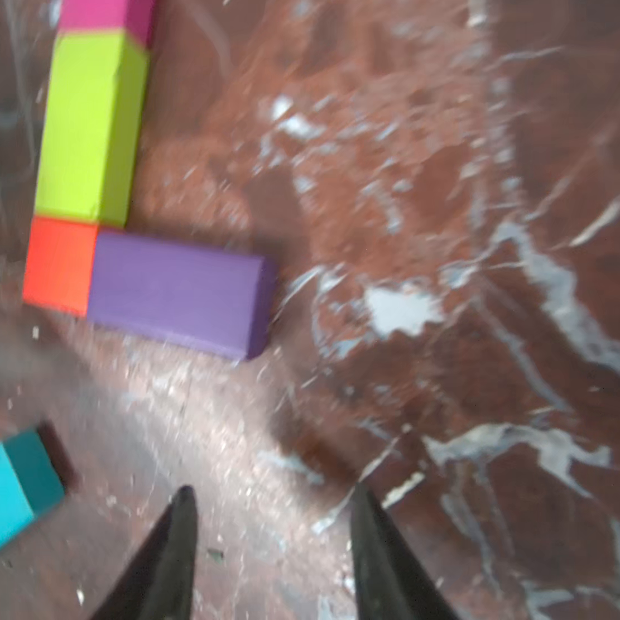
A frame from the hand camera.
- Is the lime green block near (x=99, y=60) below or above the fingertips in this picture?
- The lime green block near (x=99, y=60) appears above the fingertips in the picture.
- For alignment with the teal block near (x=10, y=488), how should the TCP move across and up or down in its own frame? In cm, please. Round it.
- To line the gripper up with the teal block near (x=10, y=488) in its own frame, it should move 10 cm to the left and 4 cm down.
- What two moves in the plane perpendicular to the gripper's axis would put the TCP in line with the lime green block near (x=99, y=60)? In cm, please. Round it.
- The gripper should go 6 cm to the left and 9 cm up.
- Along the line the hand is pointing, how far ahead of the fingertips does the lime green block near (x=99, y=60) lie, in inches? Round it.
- 3 in along the approach axis.
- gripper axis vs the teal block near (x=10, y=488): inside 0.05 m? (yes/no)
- No
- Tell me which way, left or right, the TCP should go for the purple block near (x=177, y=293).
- Left, no doubt.
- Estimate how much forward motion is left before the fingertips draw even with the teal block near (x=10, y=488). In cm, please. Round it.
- That'd be 3 cm.
